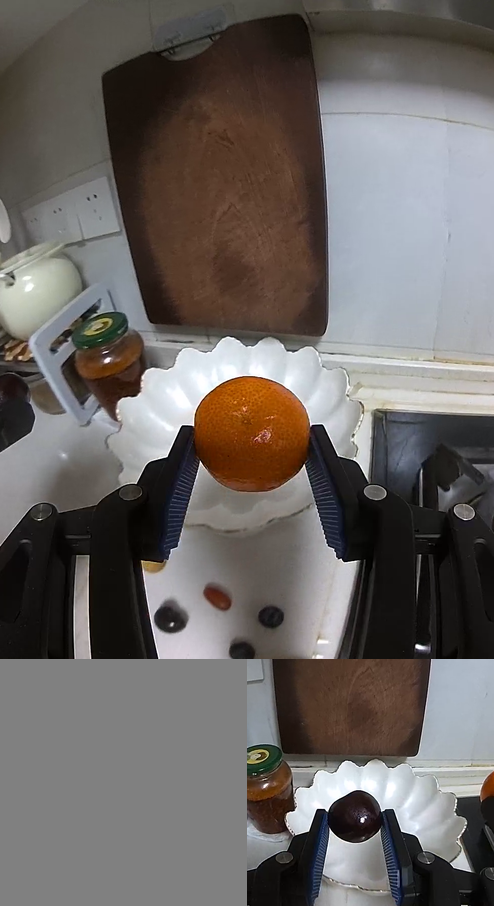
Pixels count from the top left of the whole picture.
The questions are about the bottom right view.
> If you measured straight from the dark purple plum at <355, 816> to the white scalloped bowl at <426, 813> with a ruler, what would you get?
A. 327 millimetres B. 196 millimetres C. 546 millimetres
A
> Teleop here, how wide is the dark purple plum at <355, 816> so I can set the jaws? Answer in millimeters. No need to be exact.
29 millimetres
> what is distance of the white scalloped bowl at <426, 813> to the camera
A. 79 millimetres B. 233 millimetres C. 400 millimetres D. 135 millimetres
C
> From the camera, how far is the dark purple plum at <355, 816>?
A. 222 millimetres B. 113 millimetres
B
